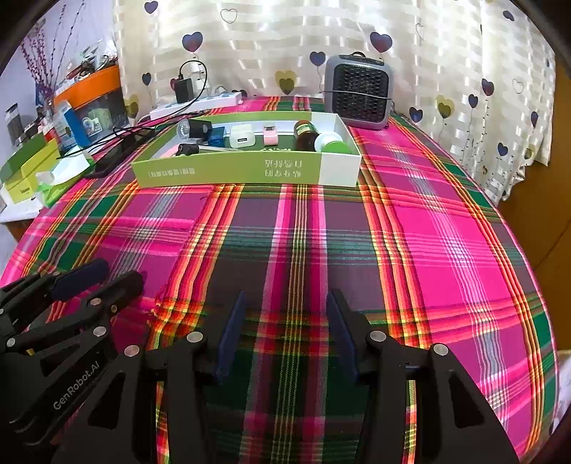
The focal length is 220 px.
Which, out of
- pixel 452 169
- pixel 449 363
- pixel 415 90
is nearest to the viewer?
pixel 449 363

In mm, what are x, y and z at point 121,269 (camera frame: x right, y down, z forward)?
(-129, 24, 139)

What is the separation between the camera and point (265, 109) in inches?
16.37

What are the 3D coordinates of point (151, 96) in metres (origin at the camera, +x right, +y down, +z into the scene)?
(-0.422, -0.453, 0.493)

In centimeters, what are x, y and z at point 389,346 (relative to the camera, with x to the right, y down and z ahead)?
(3.9, 3.9, 6.7)

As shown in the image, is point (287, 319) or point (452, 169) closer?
point (287, 319)

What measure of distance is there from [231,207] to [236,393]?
143 millimetres

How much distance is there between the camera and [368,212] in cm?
17.8

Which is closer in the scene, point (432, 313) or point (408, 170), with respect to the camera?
point (432, 313)

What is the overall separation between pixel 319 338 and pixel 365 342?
41 millimetres

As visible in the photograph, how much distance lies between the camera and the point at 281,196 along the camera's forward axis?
19.4 centimetres

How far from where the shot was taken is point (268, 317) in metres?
0.12

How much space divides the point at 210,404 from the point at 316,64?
2.175ft

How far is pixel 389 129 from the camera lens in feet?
1.15

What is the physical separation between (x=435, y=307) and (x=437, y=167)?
0.24 m

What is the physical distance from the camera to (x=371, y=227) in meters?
0.17

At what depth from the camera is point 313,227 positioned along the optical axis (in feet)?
0.55

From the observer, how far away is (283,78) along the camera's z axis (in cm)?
48.3

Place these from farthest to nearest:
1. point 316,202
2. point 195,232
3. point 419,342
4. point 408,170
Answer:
point 408,170, point 316,202, point 195,232, point 419,342

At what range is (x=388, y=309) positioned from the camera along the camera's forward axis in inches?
4.68

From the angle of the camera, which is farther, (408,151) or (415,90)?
(415,90)

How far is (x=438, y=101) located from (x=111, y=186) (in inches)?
32.22

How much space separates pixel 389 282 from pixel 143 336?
0.528 feet
